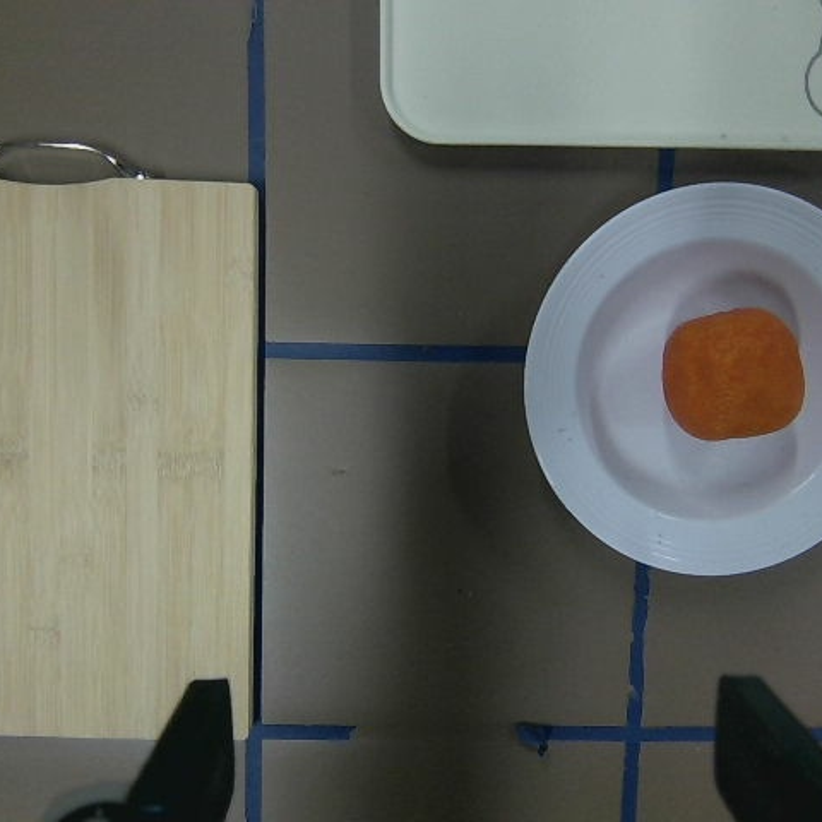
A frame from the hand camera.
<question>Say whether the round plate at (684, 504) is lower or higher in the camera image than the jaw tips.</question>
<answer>Higher.</answer>
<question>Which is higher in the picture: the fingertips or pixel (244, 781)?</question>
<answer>The fingertips.</answer>
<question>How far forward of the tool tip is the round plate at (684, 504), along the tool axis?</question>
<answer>0.316 metres.</answer>
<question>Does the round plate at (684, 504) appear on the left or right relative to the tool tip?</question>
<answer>Right.</answer>
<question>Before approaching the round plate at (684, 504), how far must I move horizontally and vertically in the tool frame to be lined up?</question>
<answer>0.156 metres right, then 0.031 metres down.</answer>
